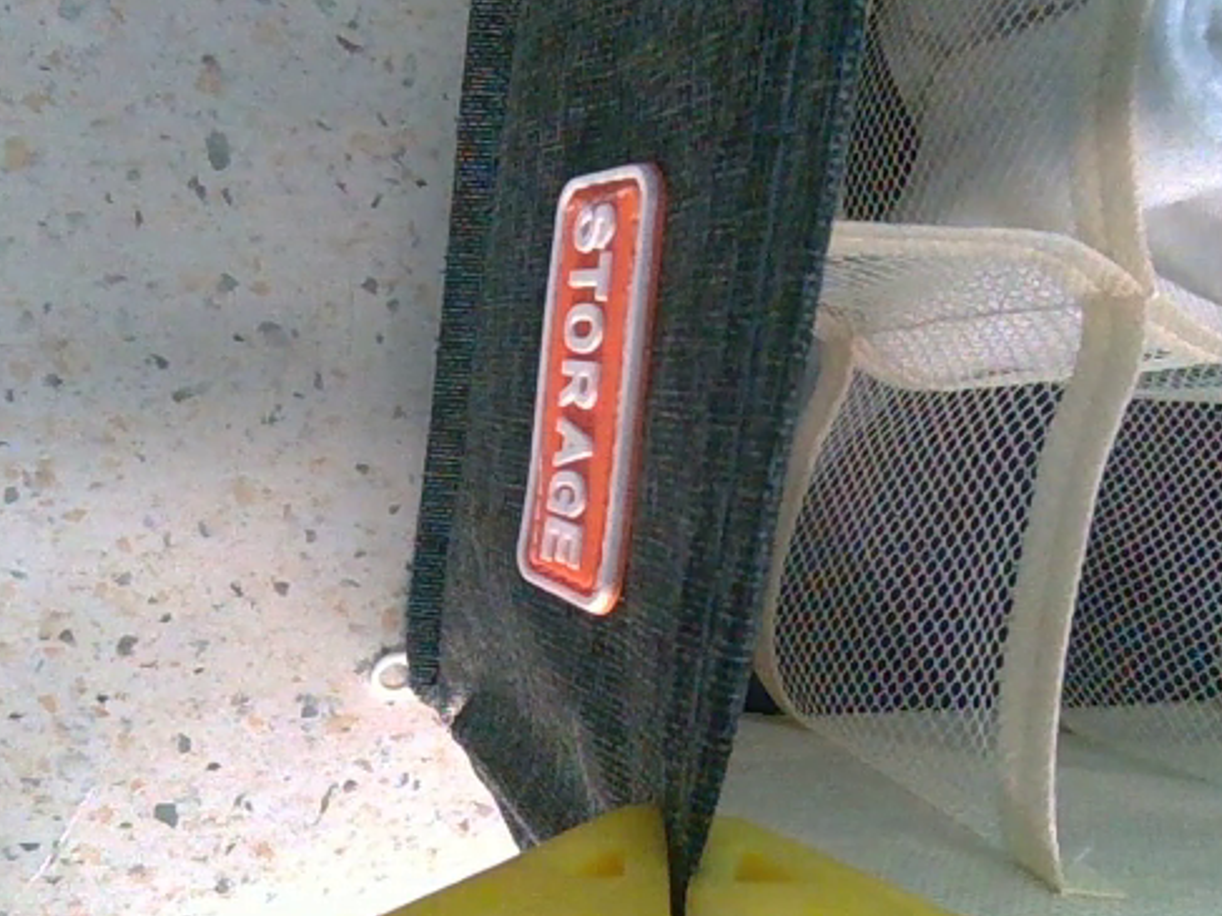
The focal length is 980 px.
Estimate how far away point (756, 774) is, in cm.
14.9
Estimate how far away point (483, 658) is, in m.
0.14
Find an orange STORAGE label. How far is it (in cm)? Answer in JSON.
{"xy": [608, 212], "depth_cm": 10.3}
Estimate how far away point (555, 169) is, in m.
0.12
